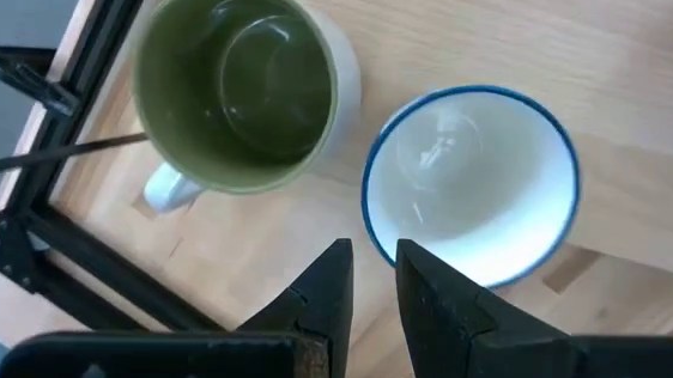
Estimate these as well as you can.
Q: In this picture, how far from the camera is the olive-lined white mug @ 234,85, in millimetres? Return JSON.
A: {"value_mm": 256}
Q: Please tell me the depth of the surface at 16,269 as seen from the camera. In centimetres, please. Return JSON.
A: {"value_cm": 36.4}
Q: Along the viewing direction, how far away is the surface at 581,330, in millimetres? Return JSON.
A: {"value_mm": 319}
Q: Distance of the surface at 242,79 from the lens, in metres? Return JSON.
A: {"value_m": 0.257}
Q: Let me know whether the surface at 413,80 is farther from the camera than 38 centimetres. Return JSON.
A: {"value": false}
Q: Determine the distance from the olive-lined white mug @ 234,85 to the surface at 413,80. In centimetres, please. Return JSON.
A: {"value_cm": 11.7}
